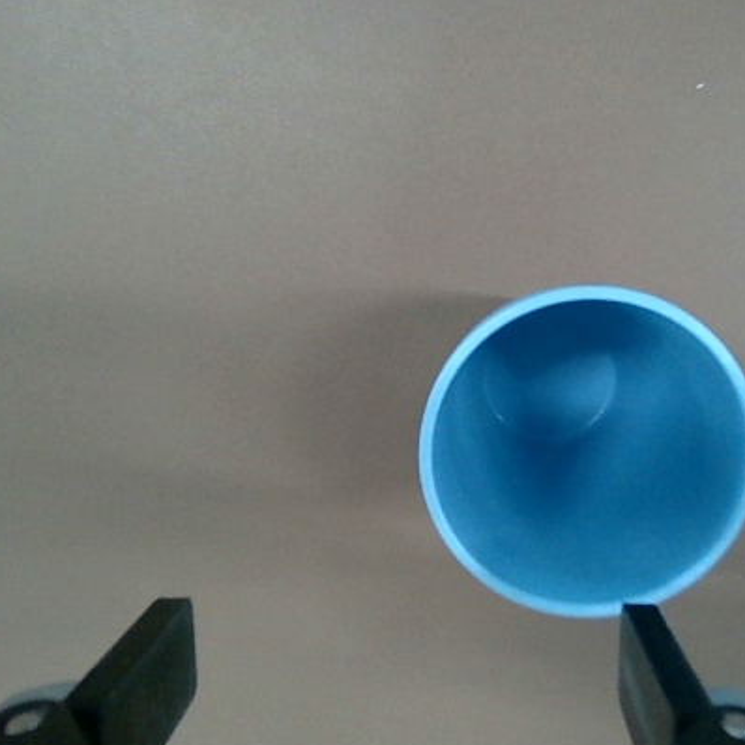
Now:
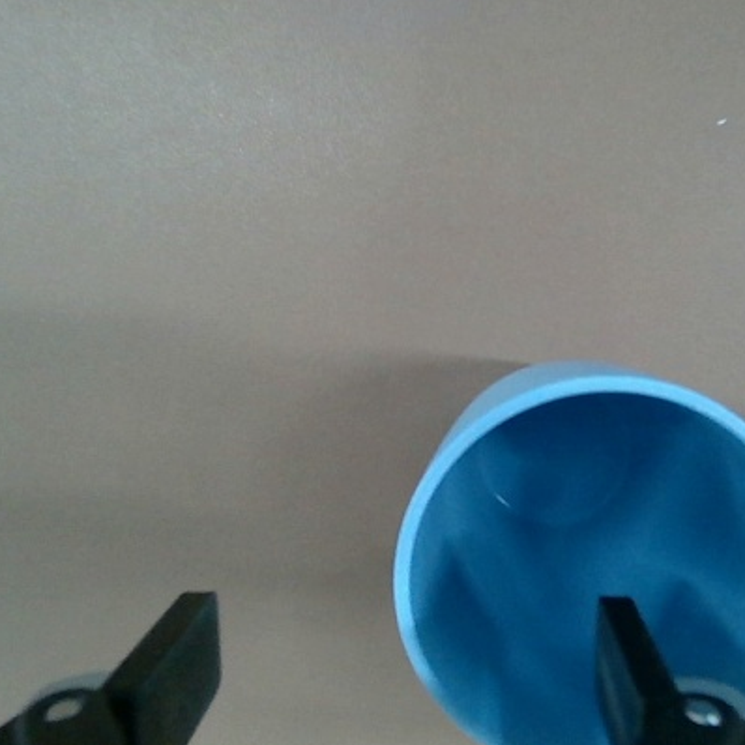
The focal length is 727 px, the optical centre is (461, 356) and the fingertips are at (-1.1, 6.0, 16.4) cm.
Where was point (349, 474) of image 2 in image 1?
[365, 401]
